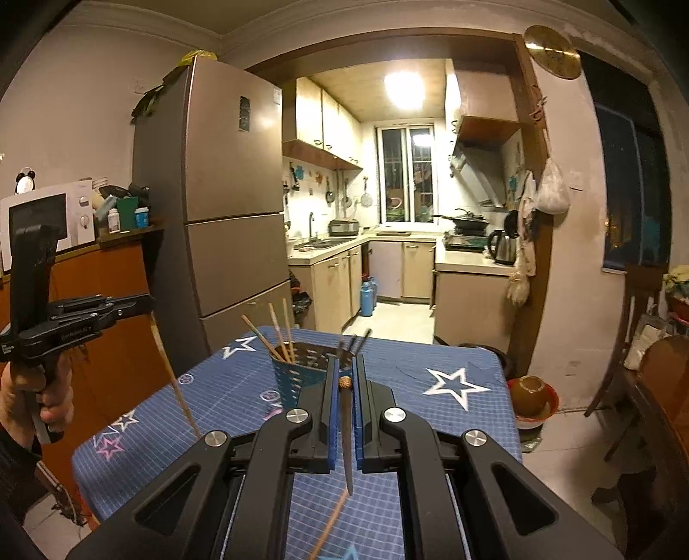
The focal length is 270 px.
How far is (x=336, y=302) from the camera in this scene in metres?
2.21

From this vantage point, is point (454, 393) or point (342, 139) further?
point (342, 139)

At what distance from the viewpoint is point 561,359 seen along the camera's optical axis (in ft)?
3.45

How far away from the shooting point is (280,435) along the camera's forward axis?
0.07 metres

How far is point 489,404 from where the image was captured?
1.467 ft

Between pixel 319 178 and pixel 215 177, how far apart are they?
7.409 ft

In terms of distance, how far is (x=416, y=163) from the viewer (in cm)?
307.4

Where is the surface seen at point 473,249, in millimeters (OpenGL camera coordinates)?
(999, 337, -1863)

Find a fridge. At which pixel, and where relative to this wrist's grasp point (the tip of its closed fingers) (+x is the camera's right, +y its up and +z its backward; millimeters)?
(228, 207), offset (-448, 371, -802)

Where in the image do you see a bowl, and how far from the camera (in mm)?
(532, 394), 937 mm

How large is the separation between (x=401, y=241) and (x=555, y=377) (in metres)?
2.16

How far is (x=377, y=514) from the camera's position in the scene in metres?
0.26

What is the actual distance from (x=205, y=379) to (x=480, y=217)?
229.5cm

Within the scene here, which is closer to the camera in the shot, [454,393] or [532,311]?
[454,393]

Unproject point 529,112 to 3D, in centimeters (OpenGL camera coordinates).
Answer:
(92.4, 90.2, -84.0)

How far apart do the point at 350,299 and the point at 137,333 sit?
6.268ft

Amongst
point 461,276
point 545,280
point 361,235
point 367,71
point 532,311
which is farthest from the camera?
point 361,235

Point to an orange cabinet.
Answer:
(107, 366)

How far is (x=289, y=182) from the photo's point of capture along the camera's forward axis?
2350 mm

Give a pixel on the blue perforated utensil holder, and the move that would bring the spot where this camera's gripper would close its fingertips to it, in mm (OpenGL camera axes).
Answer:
(293, 379), offset (-83, -104, -284)

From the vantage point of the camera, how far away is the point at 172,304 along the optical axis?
97.1 cm
